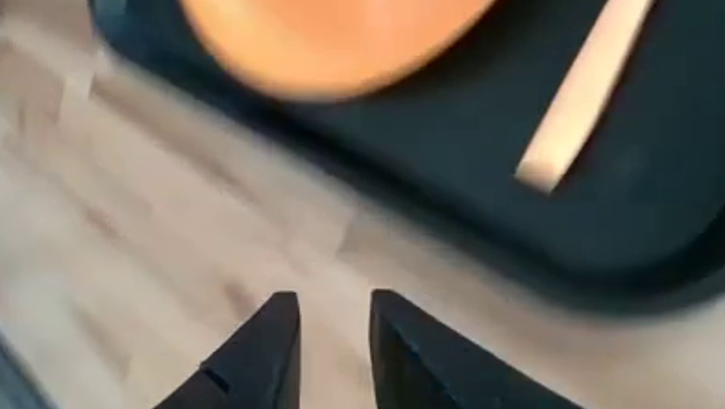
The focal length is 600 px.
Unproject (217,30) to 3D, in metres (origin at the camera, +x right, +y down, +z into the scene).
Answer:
(-0.089, -0.106, 0.359)

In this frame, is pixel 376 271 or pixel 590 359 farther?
pixel 376 271

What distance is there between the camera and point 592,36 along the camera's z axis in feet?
0.861

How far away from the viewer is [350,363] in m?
0.363

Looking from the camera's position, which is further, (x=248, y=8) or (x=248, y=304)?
(x=248, y=304)

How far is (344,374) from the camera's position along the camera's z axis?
1.203ft

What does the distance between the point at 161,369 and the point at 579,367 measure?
320 millimetres

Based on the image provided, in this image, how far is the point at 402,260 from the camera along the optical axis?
13.32 inches

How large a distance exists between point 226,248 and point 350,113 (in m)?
0.139

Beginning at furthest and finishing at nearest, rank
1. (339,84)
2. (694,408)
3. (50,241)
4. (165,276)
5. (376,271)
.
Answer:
(50,241), (165,276), (376,271), (339,84), (694,408)

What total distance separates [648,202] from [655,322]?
0.170ft

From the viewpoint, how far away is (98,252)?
1.647 feet

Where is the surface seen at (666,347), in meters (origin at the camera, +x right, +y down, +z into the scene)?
(0.128, 0.061, 0.272)

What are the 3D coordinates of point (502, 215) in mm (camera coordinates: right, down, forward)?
(66, 5, 303)

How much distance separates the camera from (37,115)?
54.0cm

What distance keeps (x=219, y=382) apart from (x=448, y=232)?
0.823ft

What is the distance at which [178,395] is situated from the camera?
0.212 ft

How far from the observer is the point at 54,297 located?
552 mm

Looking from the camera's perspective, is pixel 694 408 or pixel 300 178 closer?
pixel 694 408

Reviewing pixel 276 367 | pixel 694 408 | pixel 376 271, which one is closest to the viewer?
pixel 276 367

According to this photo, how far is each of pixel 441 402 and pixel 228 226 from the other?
35.3 centimetres

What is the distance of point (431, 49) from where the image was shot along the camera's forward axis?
0.905 ft

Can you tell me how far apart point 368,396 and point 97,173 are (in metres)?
0.303
